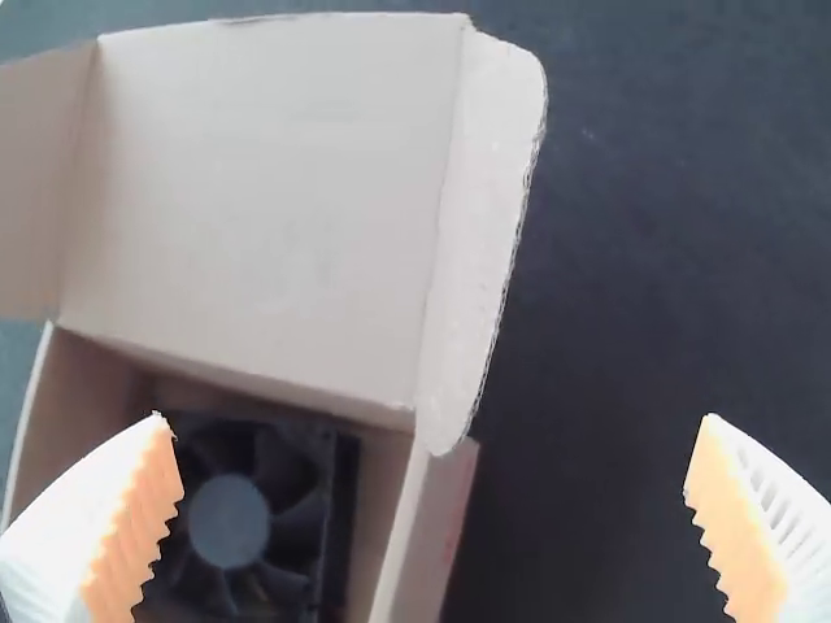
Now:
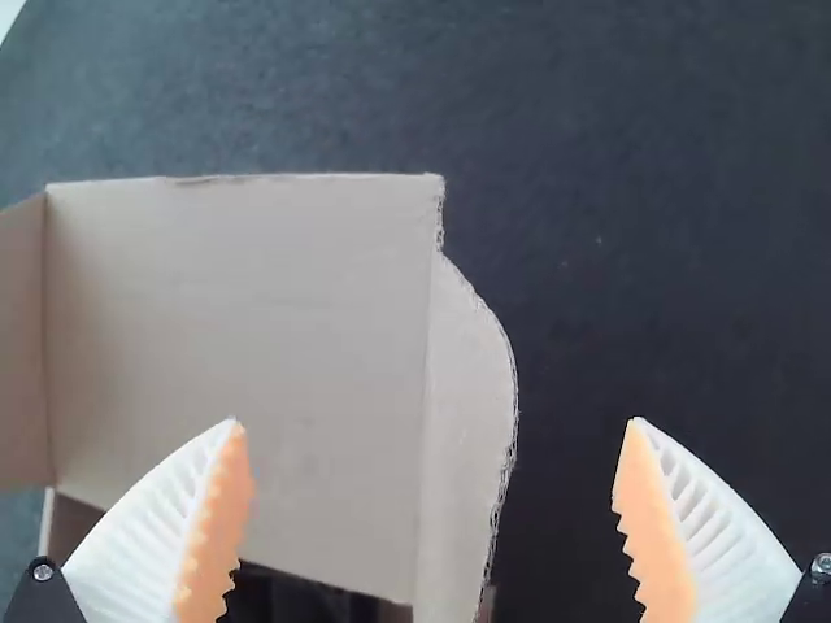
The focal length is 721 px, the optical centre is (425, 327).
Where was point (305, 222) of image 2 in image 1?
[344, 53]
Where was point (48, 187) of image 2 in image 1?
[100, 37]
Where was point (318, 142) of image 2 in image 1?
hidden
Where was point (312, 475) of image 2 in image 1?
[324, 278]
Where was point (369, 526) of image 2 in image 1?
[375, 327]
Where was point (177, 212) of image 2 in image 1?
[224, 49]
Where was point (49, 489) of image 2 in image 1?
[49, 323]
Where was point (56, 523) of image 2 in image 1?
[49, 360]
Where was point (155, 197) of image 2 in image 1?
[204, 39]
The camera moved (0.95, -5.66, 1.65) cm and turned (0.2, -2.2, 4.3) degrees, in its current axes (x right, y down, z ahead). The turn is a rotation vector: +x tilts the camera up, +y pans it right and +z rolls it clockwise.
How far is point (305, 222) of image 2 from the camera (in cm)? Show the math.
In image 1: (344, 53)
Lens distortion: too large to triangulate
Estimated depth ≈ 20.3 cm
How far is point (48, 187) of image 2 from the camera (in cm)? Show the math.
In image 1: (100, 37)
Lens distortion: too large to triangulate
Estimated depth ≈ 23.8 cm
